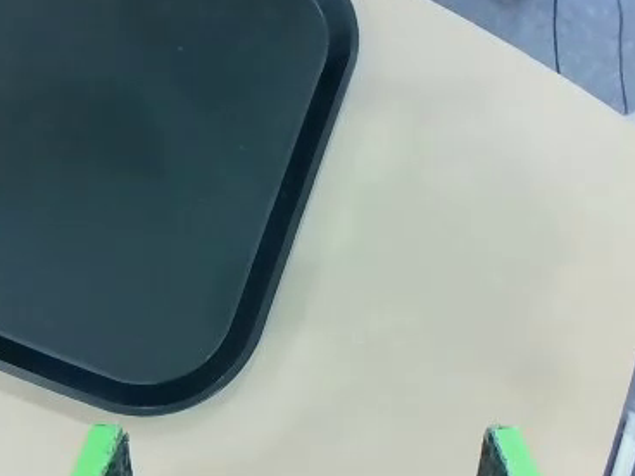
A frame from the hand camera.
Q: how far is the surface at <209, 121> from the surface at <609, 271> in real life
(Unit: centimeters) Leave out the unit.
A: 26.7
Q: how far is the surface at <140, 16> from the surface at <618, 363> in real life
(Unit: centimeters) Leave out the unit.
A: 35.9
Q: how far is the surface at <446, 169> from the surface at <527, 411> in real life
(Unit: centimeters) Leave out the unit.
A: 15.1
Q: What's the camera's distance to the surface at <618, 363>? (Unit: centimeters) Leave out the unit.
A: 36.9
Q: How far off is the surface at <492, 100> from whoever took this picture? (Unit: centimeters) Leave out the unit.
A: 36.6
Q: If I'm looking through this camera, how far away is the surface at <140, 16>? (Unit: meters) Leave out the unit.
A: 0.310
